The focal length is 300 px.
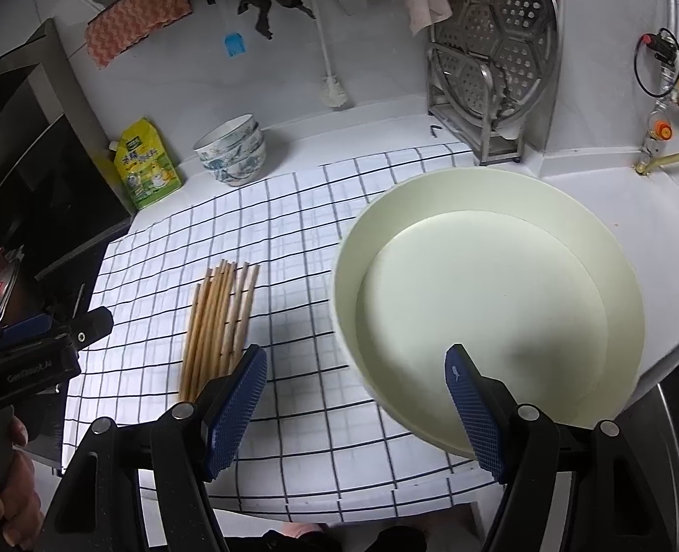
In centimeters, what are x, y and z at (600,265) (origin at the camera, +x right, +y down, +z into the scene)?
(27.4, -1.3, 23.4)

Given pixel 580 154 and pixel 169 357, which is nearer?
pixel 169 357

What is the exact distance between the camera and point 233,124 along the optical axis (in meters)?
0.48

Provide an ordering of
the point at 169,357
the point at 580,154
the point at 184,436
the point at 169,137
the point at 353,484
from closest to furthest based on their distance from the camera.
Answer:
the point at 184,436 → the point at 353,484 → the point at 169,357 → the point at 580,154 → the point at 169,137

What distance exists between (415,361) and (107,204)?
66.0 centimetres

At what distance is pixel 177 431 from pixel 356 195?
396mm

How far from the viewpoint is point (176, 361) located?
32.1 cm

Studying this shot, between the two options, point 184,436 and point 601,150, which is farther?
point 601,150

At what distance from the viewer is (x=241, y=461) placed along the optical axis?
239mm

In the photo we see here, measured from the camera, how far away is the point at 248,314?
33.8cm

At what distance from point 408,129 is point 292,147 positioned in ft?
0.75

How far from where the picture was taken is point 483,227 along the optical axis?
1.038ft

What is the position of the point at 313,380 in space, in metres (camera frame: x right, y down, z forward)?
(-0.026, 0.100, 0.280)

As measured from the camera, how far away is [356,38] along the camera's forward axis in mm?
425

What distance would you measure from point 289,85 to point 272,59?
0.07 meters

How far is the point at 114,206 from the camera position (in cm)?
51.1

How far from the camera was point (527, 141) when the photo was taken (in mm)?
386
